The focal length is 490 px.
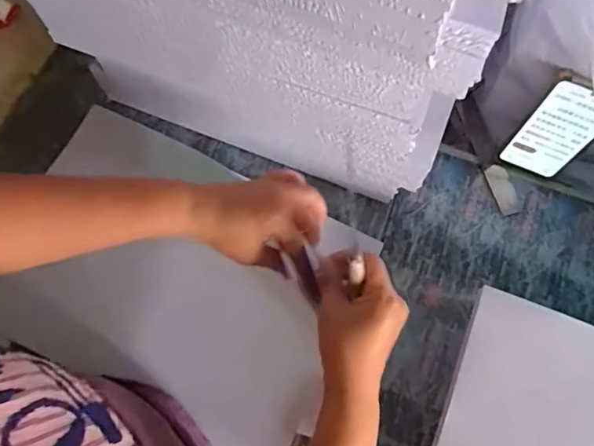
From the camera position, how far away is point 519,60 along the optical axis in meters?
0.51

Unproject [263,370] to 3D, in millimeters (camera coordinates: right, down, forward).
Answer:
(-35, 154, 521)

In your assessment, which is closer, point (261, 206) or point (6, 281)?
point (261, 206)

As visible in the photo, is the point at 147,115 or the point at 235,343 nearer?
the point at 235,343

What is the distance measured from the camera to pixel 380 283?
39.5cm

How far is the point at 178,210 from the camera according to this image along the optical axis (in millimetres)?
421

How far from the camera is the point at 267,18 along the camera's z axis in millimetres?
369

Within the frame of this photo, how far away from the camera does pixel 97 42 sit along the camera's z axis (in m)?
0.50

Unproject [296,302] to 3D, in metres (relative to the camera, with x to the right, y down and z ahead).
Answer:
(0.000, 0.086, 0.533)

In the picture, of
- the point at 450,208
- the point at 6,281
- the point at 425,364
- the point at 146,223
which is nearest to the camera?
the point at 146,223

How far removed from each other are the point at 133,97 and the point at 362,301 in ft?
1.33

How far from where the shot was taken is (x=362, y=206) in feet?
2.03

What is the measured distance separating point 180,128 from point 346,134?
0.27m

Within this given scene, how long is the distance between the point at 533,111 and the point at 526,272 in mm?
196

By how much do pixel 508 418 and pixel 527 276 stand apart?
19.7 centimetres

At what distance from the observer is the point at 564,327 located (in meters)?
0.47

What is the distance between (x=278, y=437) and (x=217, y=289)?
0.538 feet

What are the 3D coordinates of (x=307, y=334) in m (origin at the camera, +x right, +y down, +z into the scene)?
(0.011, 0.118, 0.527)

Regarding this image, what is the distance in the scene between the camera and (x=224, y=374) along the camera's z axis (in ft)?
1.71

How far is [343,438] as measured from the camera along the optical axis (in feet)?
1.21

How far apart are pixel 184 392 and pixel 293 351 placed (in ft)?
0.39

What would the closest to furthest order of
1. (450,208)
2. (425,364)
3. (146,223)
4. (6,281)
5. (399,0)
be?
(399,0) → (146,223) → (6,281) → (425,364) → (450,208)

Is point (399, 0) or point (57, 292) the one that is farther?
point (57, 292)
